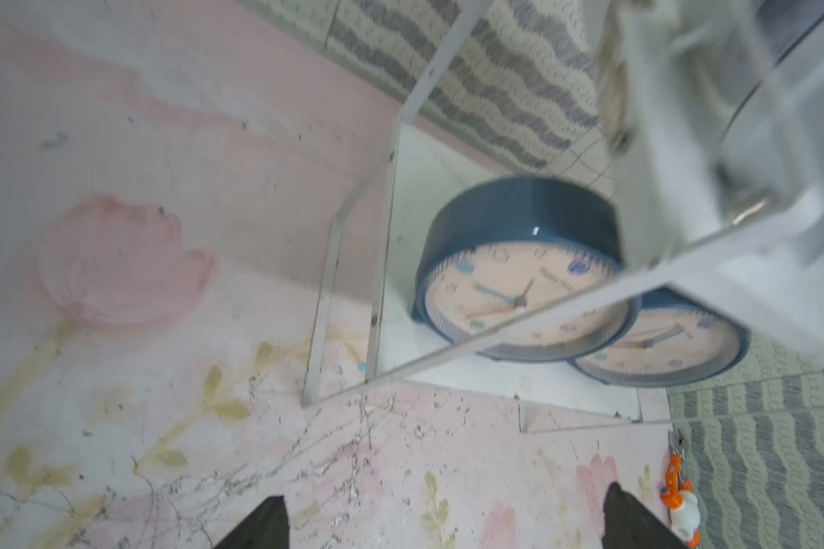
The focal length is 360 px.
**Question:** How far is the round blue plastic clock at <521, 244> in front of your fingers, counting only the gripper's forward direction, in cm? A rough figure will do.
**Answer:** Approximately 10 cm.

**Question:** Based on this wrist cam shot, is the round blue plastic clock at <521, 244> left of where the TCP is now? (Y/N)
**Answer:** N.

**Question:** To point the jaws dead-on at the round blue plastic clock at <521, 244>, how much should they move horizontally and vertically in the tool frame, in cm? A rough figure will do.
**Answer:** 3 cm right, 4 cm up.

